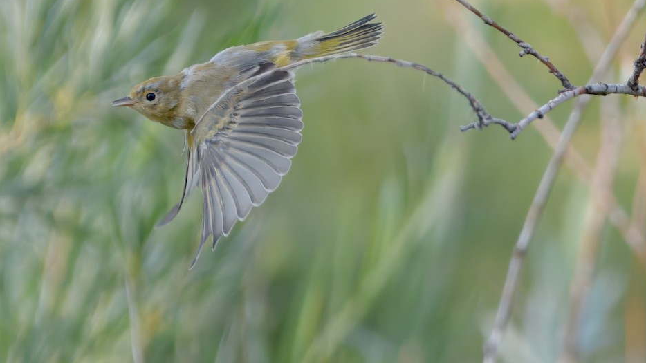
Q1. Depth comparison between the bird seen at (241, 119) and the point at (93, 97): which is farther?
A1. point at (93, 97)

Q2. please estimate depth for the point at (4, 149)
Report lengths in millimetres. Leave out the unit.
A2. 887

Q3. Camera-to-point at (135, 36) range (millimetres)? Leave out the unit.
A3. 845

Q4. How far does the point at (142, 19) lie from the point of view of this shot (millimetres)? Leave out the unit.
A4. 845

